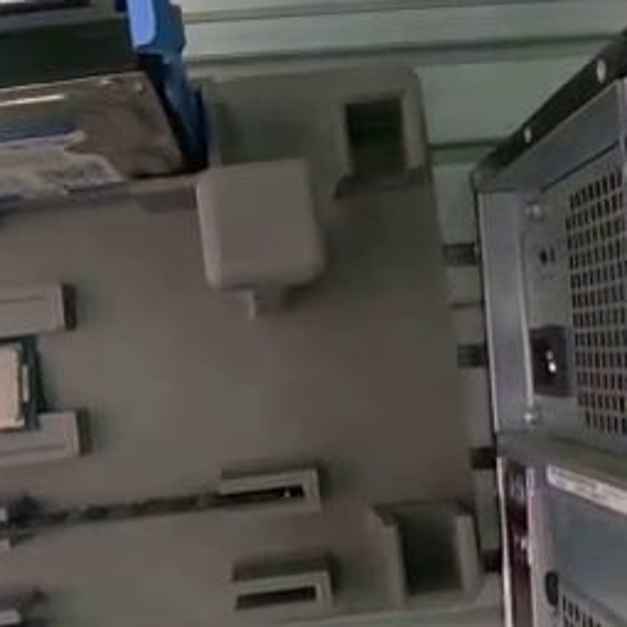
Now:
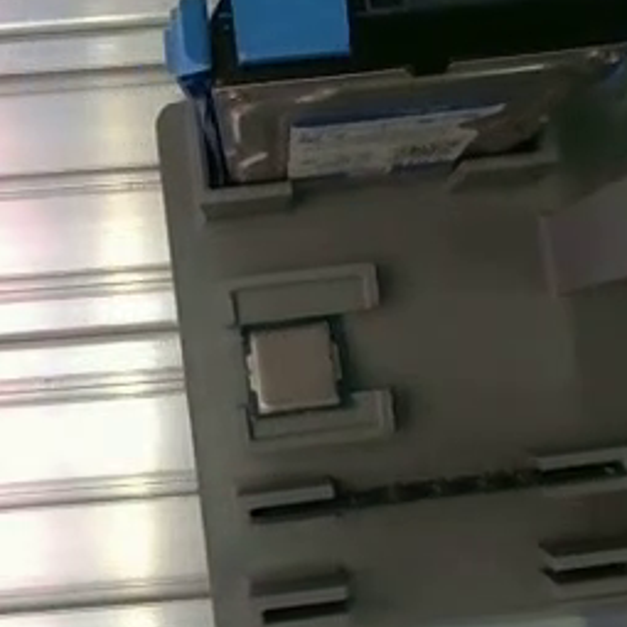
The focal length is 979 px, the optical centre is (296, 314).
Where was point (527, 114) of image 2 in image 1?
[133, 138]
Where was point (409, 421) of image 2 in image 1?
[97, 443]
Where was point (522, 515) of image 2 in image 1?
[217, 538]
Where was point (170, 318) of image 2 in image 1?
out of view
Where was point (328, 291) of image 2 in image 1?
[14, 312]
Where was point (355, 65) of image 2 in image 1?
out of view
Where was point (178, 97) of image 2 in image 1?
out of view
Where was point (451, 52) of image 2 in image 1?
out of view
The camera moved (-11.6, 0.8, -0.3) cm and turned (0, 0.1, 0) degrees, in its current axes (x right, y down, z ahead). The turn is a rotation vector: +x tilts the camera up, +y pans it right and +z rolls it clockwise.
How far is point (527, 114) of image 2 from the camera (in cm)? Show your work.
In image 1: (133, 138)
Lens distortion: small
Corrected for the turn = (133, 138) rotated by (0, -0.1, 0) degrees = (131, 138)
Disparity in x = 131 - 527 = -396 px
Pixels from centre = 131 - 296 = -165 px
Depth = (focal length * move right - pixels from centre * move ahead) / disparity = (979 * (-11.6) - (-165) * (-0.3)) / (-396) = (-11356.4 - 49.5) / (-396) = -11405.9 / (-396) = 28.8 cm
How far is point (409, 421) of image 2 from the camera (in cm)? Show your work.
In image 1: (97, 443)
Lens distortion: small
Corrected for the turn = (97, 443) rotated by (0, -0.1, 0) degrees = (95, 443)
Disparity in x = 95 - 409 = -314 px
Pixels from centre = 95 - 296 = -201 px
Depth = (focal length * move right - pixels from centre * move ahead) / disparity = (979 * (-11.6) - (-201) * (-0.3)) / (-314) = (-11356.4 - 60.3) / (-314) = -11416.7 / (-314) = 36.4 cm
